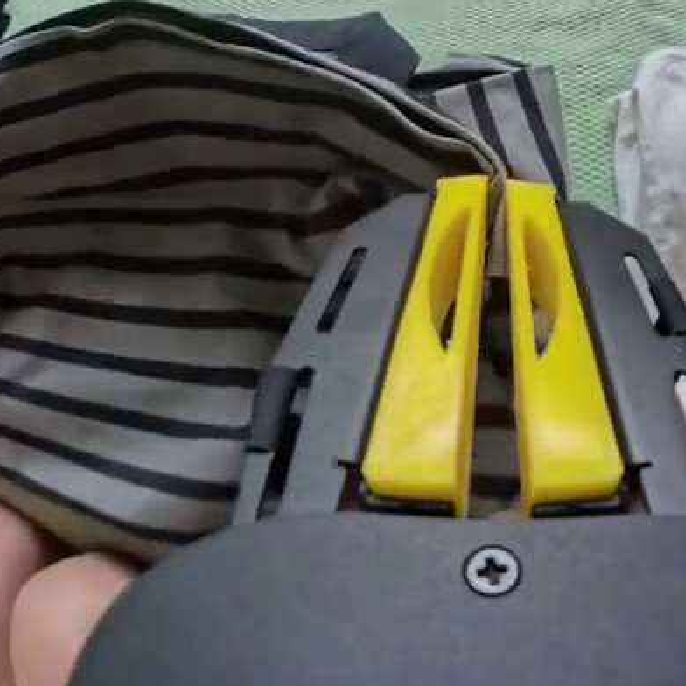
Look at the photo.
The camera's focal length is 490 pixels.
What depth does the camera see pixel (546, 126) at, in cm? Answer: Roughly 27.3cm.
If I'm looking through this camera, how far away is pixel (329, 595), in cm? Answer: Roughly 5.7cm.
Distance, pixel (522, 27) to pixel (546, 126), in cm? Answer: Roughly 12.2cm.
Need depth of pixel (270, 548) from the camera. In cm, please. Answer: Roughly 6.2cm.
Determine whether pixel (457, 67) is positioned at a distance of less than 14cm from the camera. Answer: No.
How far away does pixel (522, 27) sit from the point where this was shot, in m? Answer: Roughly 0.316m.
